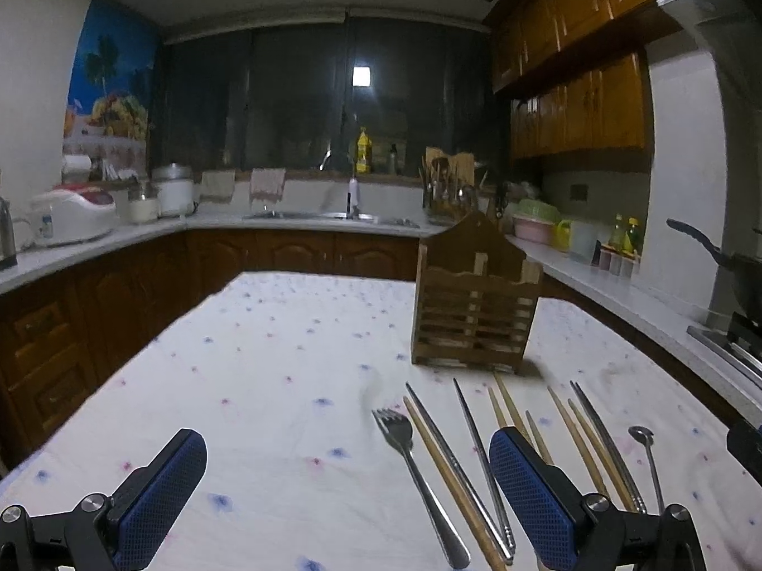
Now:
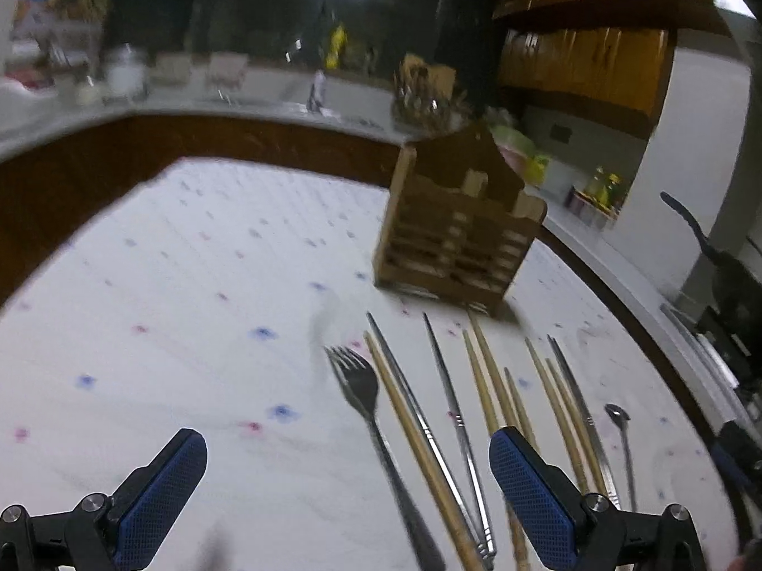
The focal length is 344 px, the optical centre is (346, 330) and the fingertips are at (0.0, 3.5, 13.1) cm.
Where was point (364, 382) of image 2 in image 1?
[401, 428]
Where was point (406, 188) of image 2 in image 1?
[423, 279]
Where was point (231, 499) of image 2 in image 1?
[296, 511]
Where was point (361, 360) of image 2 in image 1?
[399, 415]
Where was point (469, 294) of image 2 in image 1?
[493, 358]
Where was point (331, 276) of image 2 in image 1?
[376, 359]
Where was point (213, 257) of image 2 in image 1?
[278, 350]
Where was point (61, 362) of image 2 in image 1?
[157, 424]
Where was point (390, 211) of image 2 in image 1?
[417, 300]
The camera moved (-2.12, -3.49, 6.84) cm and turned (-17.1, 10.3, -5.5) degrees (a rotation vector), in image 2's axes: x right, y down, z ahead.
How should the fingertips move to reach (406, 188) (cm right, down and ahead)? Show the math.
Match in image 1: (423, 279)
Lens distortion: small
Corrected for the turn = (423, 279) rotated by (17.1, -10.3, 5.5) degrees = (374, 174)
Shift in x = 374 - 406 = -32 px
Pixels from centre = 374 - 346 = 28 px
Depth = (focal length * move right - pixels from centre * move ahead) / shift = (344 * (-2.12) - 28 * 6.84) / (-32) = (-729.28 - 191.52) / (-32) = -920.8 / (-32) = 28.8 cm
Right of the camera ≈ 5.4 cm
Down from the camera ≈ -12.8 cm
Offset = (right, down, depth) - fingertips = (5.4, -12.8, 28.8) - (0.0, 3.5, 13.1) = (5.4, -16.3, 15.7) cm
Would the fingertips close on that exact spot? no
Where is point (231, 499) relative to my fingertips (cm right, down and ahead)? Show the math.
Match in image 1: (296, 511)
Lens distortion: noticeable, but triangulation still works here
Corrected for the turn = (296, 511) rotated by (17.1, -10.3, 5.5) degrees = (227, 392)
Shift in y = 392 - 499 = -107 px
Pixels from centre = 392 - 330 = 62 px
Depth = (focal length * move down - pixels from centre * move ahead) / shift = (344 * (-3.49) - 62 * 6.84) / (-107) = (-1200.56 - 424.08) / (-107) = -1624.64 / (-107) = 15.2 cm
Right of the camera ≈ -5.7 cm
Down from the camera ≈ 8.6 cm
Offset = (right, down, depth) - fingertips = (-5.7, 8.6, 15.2) - (0.0, 3.5, 13.1) = (-5.7, 5.1, 2.1) cm
Would the fingertips close on that exact spot? no
